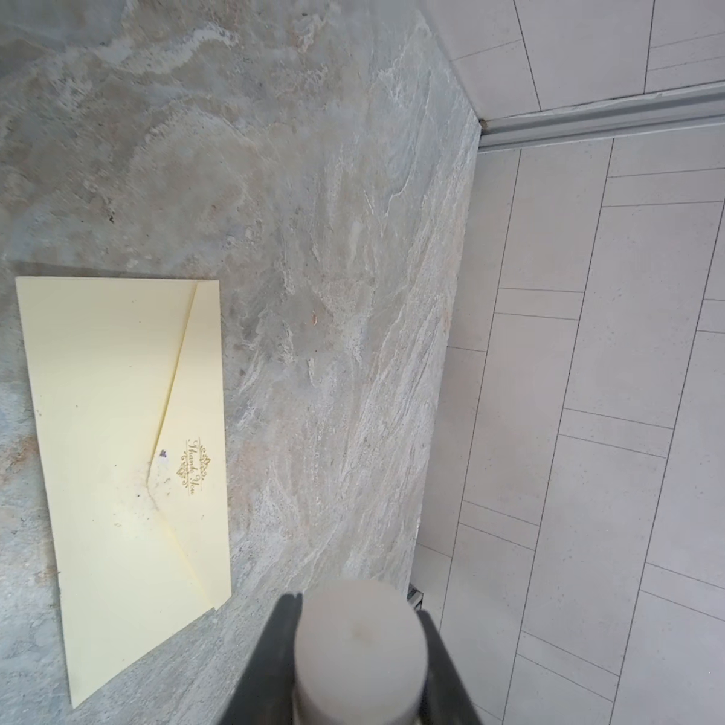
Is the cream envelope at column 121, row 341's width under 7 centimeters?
No
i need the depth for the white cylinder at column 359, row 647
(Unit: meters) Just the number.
0.066
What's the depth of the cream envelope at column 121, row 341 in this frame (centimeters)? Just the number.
21.3
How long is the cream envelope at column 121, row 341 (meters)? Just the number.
0.217
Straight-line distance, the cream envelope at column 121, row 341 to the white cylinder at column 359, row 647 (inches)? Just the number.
7.8
